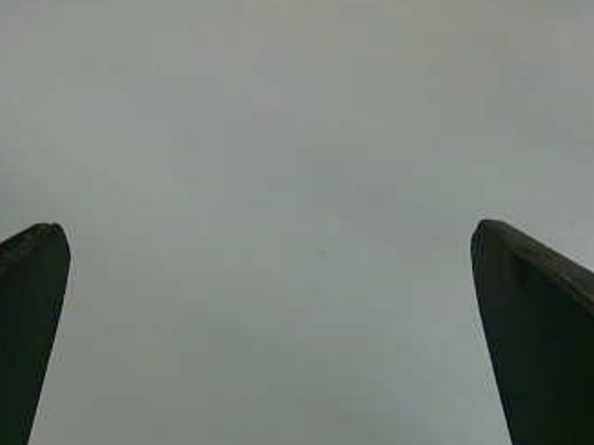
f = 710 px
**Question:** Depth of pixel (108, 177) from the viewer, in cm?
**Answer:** Its depth is about 56.3cm.

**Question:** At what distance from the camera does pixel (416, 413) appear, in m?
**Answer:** Close to 0.479m.

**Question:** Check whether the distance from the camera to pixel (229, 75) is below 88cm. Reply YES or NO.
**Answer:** YES.

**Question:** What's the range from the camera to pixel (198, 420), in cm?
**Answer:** Somewhere near 53.3cm.

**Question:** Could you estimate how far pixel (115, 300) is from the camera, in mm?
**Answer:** Around 559mm.

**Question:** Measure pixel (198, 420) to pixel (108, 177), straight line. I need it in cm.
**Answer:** Roughly 19.9cm.

